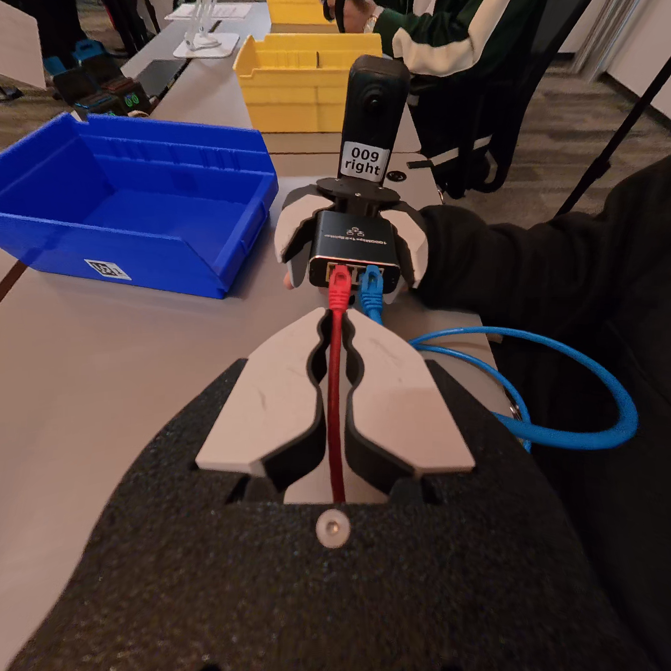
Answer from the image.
Q: checking depth order, the spot at x=502, y=258 or the switch near x=354, y=241 nearer the camera?
(A) the spot at x=502, y=258
(B) the switch near x=354, y=241
A: B
Q: between the spot at x=452, y=353 and the spot at x=324, y=431 which is further from camera
(A) the spot at x=452, y=353
(B) the spot at x=324, y=431
A: A
Q: How do the spot at x=221, y=83 and the spot at x=217, y=461 compare, which is closer to the camera?
(A) the spot at x=221, y=83
(B) the spot at x=217, y=461
A: B
Q: Give me the range from the camera to the spot at x=377, y=440.
(A) 3.1 cm
(B) 15.0 cm
(C) 1.4 cm
(D) 6.8 cm
A: D
Q: Camera-to-spot at x=172, y=459 range?
(A) 6.4 cm
(B) 12.8 cm
A: A
Q: The spot at x=377, y=440 is how far from the switch near x=354, y=241?
(A) 13.1 cm
(B) 6.0 cm
A: A
